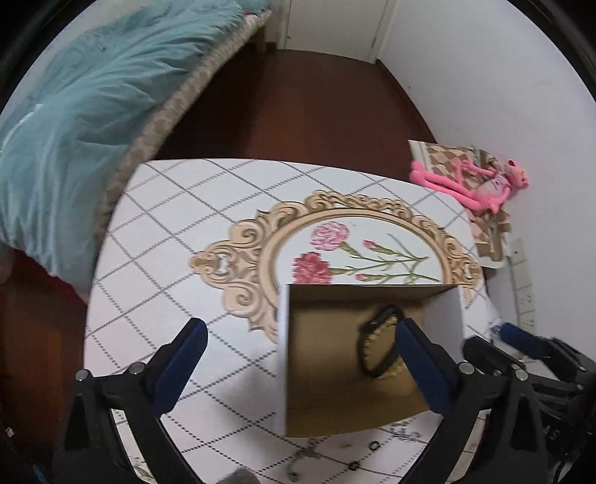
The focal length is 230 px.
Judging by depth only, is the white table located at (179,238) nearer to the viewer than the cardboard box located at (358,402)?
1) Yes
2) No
2
